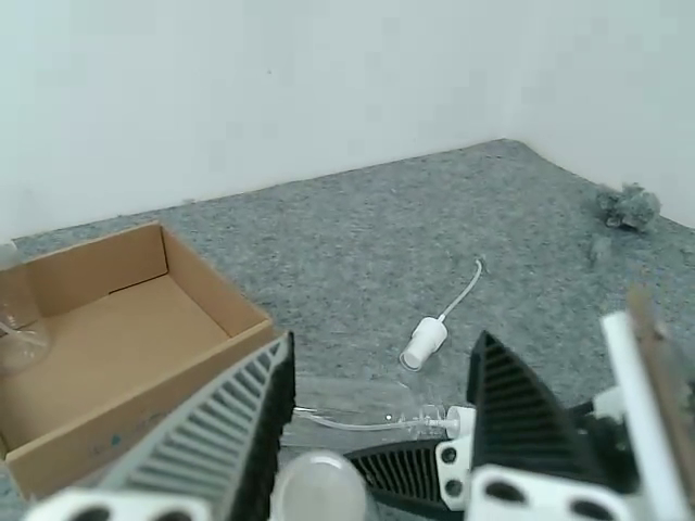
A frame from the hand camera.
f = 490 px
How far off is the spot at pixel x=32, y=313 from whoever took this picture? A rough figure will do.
About 17 inches from the camera.

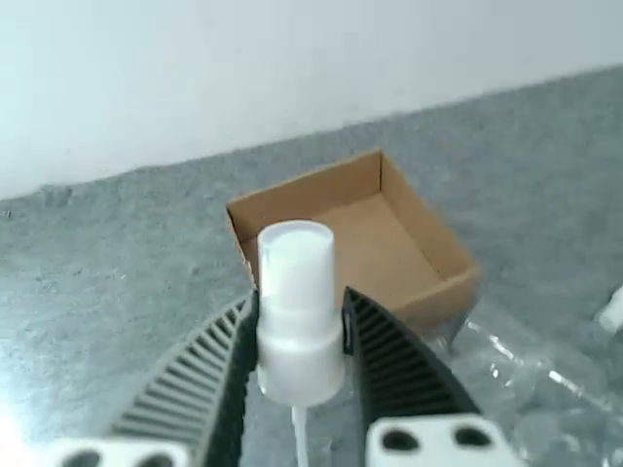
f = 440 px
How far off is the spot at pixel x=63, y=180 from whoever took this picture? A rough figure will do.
About 21 inches from the camera.

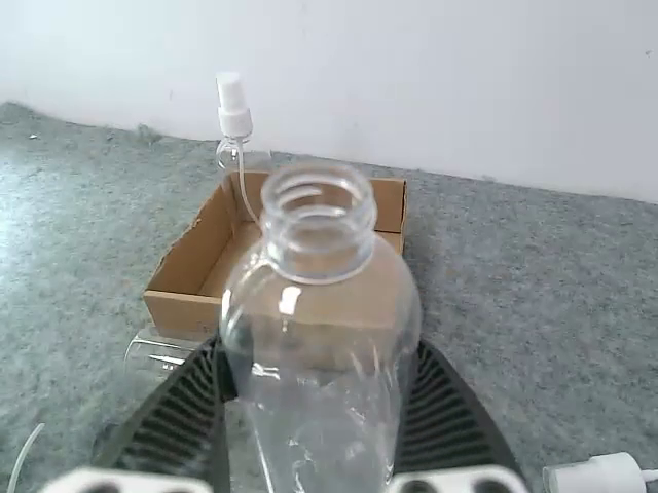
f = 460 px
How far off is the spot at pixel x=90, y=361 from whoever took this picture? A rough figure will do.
About 12 inches from the camera.

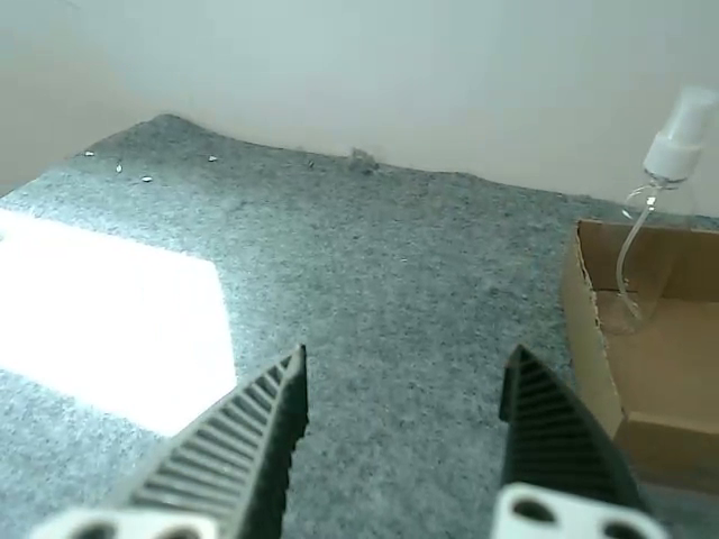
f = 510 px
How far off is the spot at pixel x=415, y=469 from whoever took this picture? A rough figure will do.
About 12 inches from the camera.

